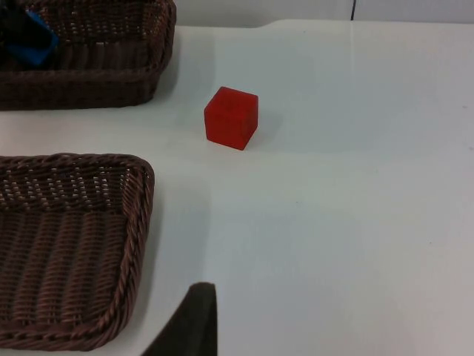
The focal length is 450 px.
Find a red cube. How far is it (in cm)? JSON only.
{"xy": [232, 116], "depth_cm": 51.0}
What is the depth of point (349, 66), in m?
0.640
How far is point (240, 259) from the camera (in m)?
0.442
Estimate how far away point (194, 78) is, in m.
0.635
